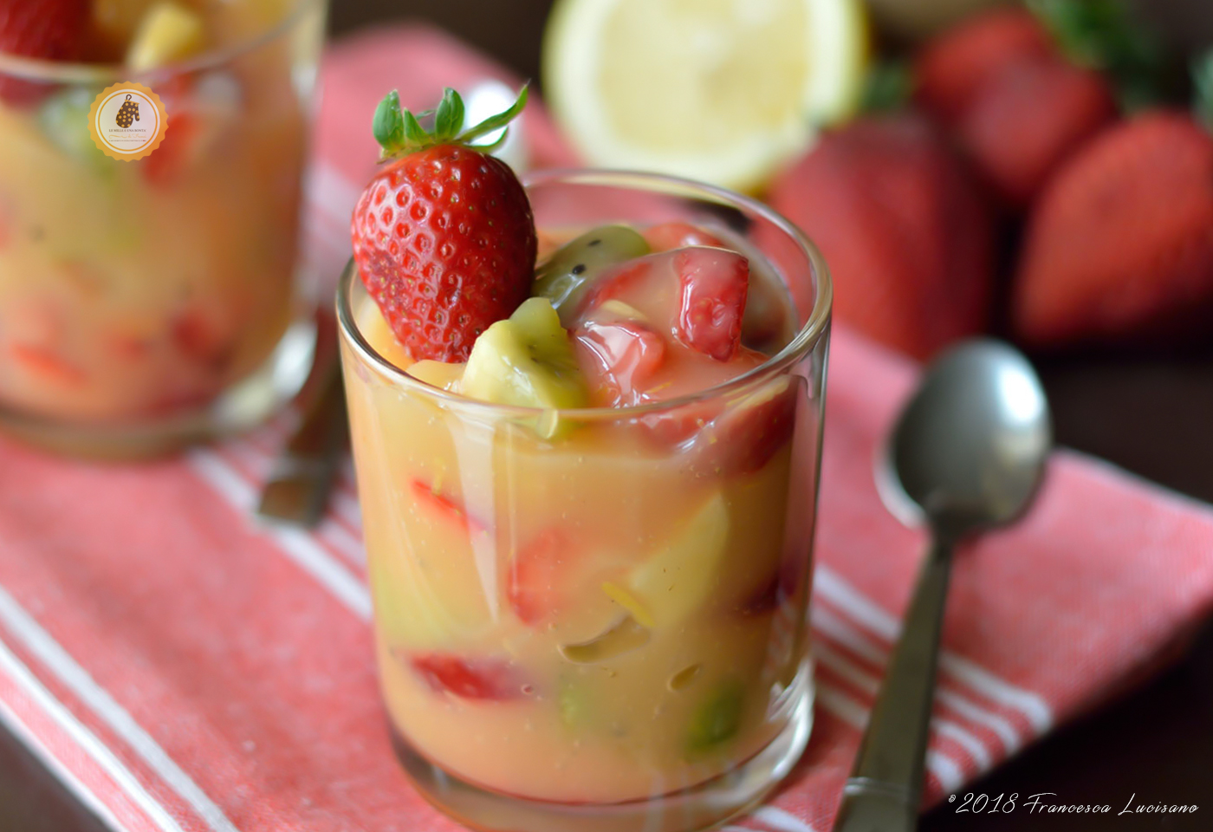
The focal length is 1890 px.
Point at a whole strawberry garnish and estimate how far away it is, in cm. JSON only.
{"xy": [443, 230], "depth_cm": 24.8}
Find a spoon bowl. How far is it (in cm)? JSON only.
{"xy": [969, 442], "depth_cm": 35.1}
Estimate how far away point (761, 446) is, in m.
0.251
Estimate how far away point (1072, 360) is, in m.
0.408
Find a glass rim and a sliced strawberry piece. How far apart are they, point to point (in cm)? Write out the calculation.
Glass rim: pixel (694, 397), depth ≈ 23.9 cm
Sliced strawberry piece: pixel (684, 295), depth ≈ 24.8 cm
Gap in the image plane ≈ 1.3 cm
Depth gap = 24.8 - 23.9 = 0.9 cm
Distance = √(gap in the image plane² + depth gap²) = √(1.3² + 0.9²) = 1.6 cm
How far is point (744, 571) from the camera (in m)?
0.259
